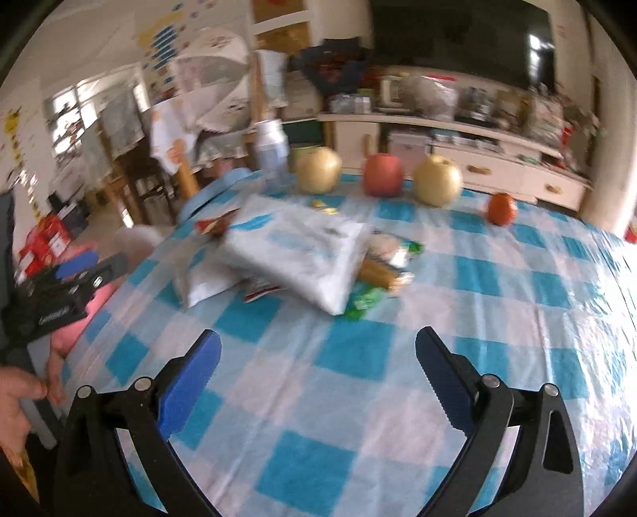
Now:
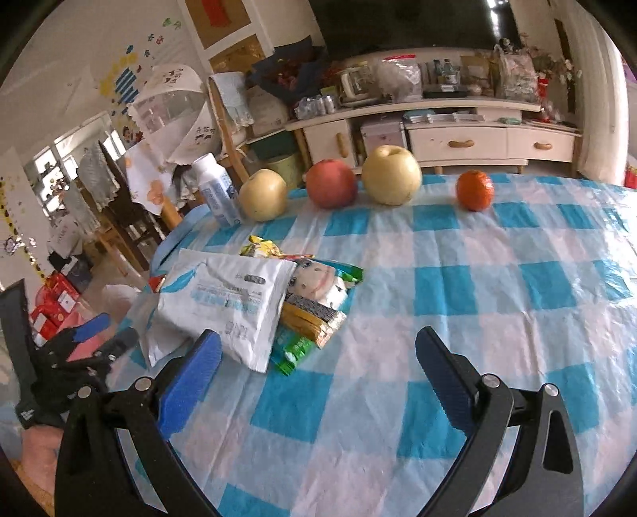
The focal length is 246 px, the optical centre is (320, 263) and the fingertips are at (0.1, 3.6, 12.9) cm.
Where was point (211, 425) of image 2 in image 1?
[267, 368]
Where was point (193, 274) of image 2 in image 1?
[271, 217]
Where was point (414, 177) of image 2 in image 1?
[456, 186]
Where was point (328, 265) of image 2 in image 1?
[394, 236]
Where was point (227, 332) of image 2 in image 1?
[307, 273]
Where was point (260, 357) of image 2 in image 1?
[338, 299]
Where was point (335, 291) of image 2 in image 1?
[399, 257]
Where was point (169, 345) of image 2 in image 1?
[217, 286]
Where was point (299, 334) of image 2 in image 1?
[372, 285]
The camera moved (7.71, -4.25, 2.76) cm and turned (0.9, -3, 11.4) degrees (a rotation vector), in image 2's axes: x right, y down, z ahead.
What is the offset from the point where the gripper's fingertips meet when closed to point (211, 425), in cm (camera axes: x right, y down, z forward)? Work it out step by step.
In image 1: (267, 368)
Lens distortion: too large to triangulate
Estimated depth ≈ 16.0 cm
Right of the camera ≈ -9.3 cm
Down from the camera ≈ 13.8 cm
From the fingertips = (right, down, depth) − fingertips = (-9.3, 13.8, 16.0) − (0.1, 3.6, 12.9) = (-9.4, 10.2, 3.1) cm
Would closing now pinch that exact spot? no
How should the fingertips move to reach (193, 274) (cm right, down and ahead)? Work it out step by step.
In image 1: (271, 217)
Lens distortion: too large to triangulate
Estimated depth ≈ 21.3 cm
Right of the camera ≈ -12.1 cm
Down from the camera ≈ 1.0 cm
From the fingertips = (right, down, depth) − fingertips = (-12.1, 1.0, 21.3) − (0.1, 3.6, 12.9) = (-12.2, -2.6, 8.4) cm
Would closing now pinch that exact spot? no
